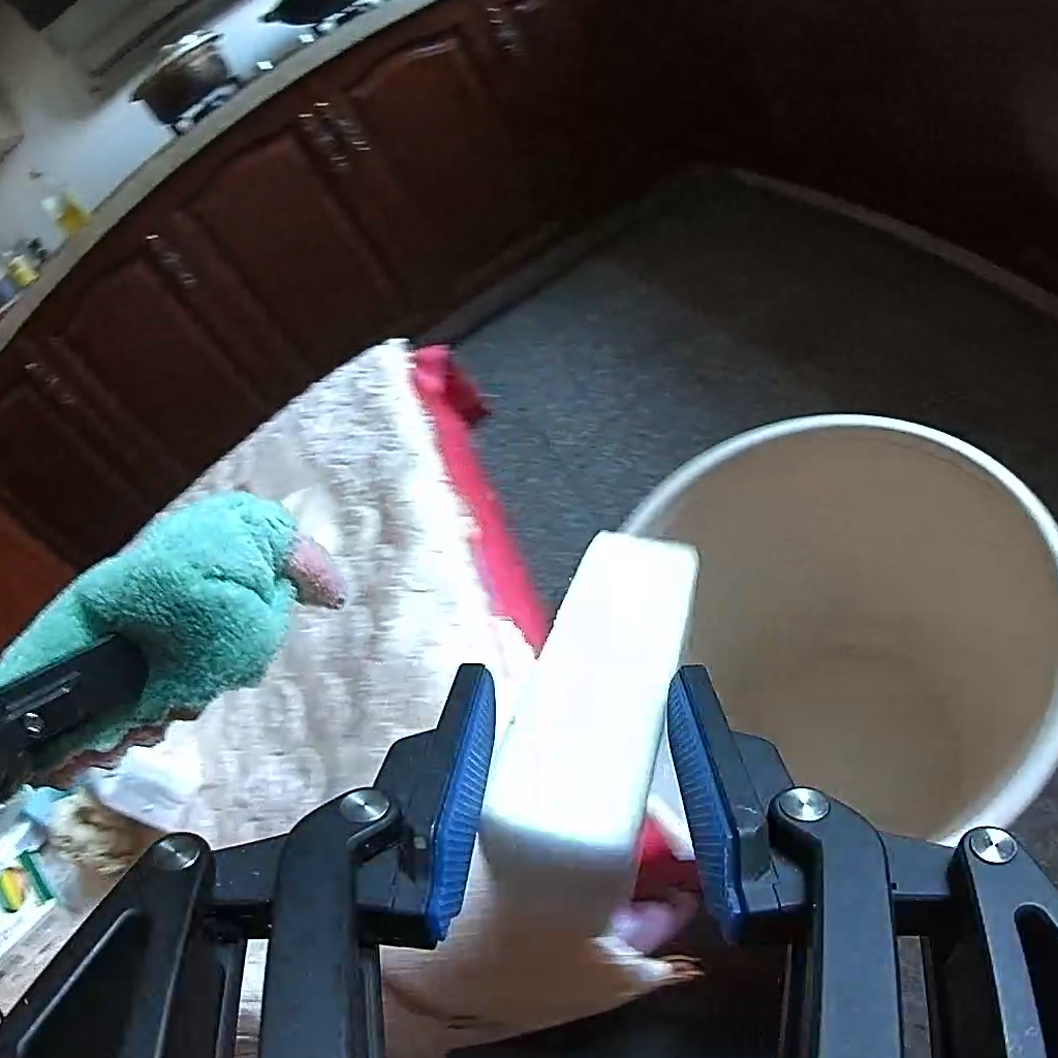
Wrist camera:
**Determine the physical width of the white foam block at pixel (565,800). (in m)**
0.026 metres

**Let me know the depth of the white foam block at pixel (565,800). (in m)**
0.100 metres

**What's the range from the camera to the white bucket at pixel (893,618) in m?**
0.441 metres

